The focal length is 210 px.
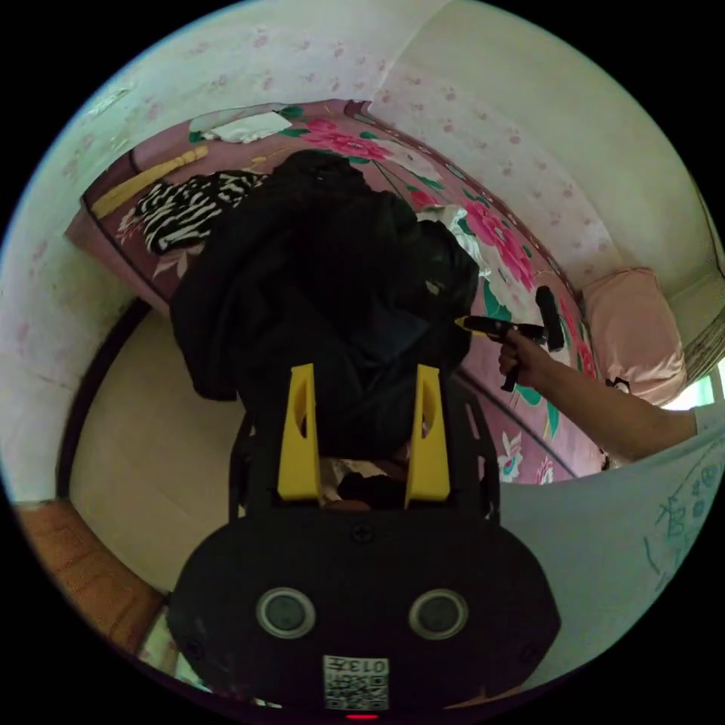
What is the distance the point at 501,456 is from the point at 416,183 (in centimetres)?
109.7

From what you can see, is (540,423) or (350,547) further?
(540,423)

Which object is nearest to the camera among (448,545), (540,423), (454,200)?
(448,545)

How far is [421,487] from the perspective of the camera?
0.206 ft

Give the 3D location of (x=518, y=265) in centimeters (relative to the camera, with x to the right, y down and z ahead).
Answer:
(79.1, -53.3, 84.5)

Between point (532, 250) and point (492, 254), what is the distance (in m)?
0.831

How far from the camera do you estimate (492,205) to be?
107.4 cm

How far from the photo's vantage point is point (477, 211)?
89.1 cm

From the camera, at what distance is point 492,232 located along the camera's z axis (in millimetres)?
854

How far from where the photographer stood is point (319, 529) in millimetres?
46

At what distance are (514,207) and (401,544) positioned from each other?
85.84 inches

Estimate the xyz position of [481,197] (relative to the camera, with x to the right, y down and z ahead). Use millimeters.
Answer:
(807, -1185, 1045)

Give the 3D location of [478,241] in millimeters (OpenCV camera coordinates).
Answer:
(485, -545, 732)

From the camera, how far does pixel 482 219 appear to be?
0.874m

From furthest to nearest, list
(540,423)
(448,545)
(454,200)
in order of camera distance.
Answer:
(454,200)
(540,423)
(448,545)

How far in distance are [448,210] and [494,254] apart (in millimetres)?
330

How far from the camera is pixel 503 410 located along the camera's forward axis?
0.482 metres

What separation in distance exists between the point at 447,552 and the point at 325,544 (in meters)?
0.032

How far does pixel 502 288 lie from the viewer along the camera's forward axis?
2.211 ft

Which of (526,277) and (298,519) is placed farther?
(526,277)

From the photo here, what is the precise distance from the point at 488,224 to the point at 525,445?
1.103 metres

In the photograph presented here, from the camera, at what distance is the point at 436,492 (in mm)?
61

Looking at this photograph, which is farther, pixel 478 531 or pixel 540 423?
pixel 540 423
